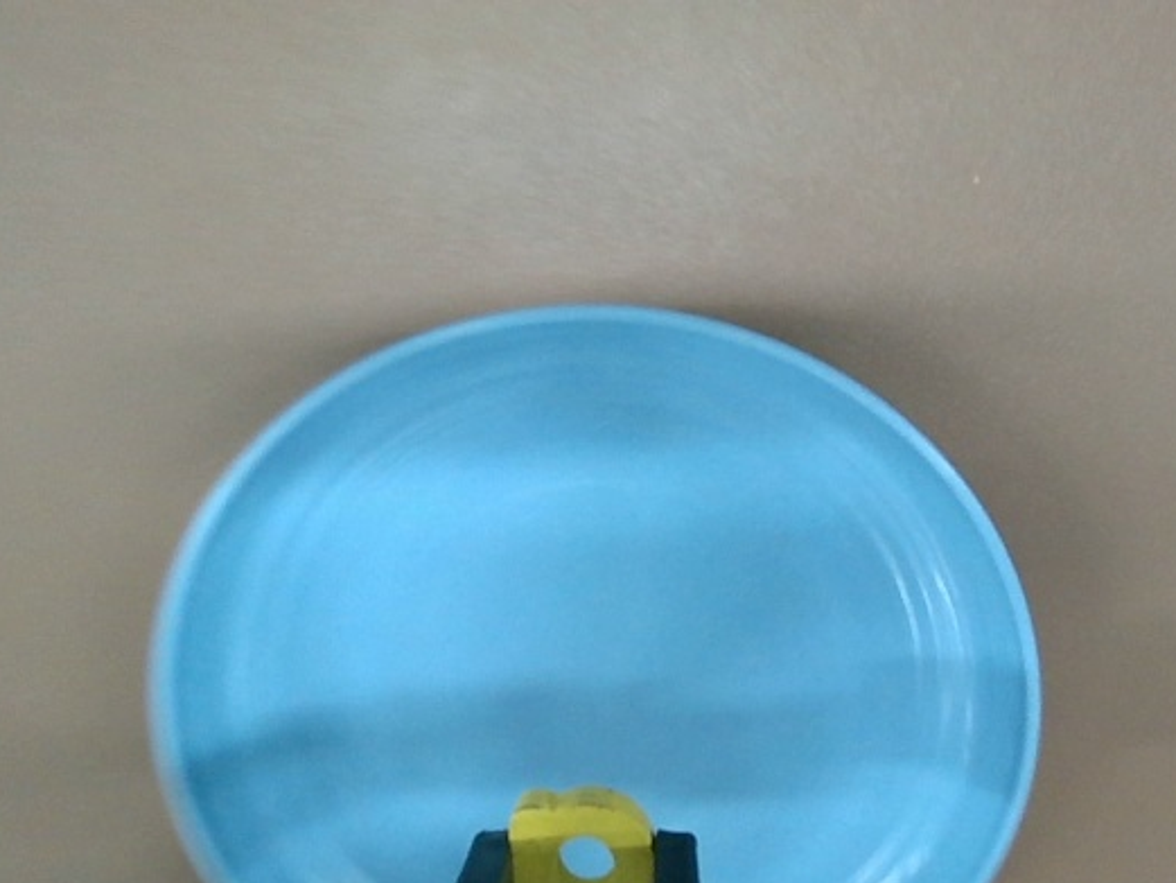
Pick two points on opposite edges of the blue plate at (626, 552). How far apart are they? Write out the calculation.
Actual span: about 19.0 cm
Opposite edges: (156, 643), (1032, 639)
Span in the image = sqrt((1032 - 156)^2 + (643 - 639)^2) = 876 px
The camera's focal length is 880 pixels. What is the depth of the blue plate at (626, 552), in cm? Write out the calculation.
Distance from the camera = focal length * actual span / span in the image = 880 * 19.0 / 876 = 19.1 cm
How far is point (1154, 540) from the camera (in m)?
0.210
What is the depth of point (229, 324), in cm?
19.2
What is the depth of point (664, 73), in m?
0.177
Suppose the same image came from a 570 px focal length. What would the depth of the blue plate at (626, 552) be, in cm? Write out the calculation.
Distance from the camera = focal length * actual span / span in the image = 570 * 19.0 / 876 = 12.4 cm
